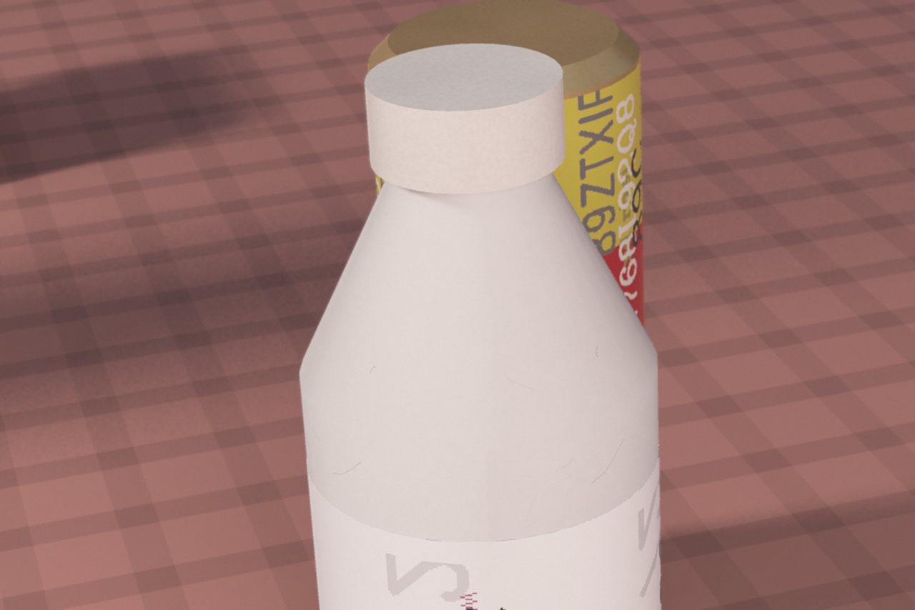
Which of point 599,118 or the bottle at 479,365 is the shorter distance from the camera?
The bottle at 479,365.

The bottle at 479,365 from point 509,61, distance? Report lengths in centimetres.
Approximately 4.8 centimeters.

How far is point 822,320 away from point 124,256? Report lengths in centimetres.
Approximately 21.2 centimeters.

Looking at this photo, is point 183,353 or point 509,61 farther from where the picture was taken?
Point 183,353.

